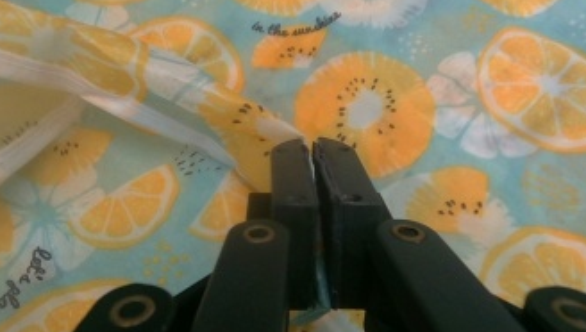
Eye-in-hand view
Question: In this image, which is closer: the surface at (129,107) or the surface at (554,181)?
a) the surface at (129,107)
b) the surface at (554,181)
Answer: a

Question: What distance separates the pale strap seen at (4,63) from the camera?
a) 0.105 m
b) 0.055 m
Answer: a

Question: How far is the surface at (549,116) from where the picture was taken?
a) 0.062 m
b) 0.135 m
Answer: b

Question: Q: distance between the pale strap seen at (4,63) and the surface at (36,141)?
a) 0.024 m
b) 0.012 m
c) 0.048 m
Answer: a

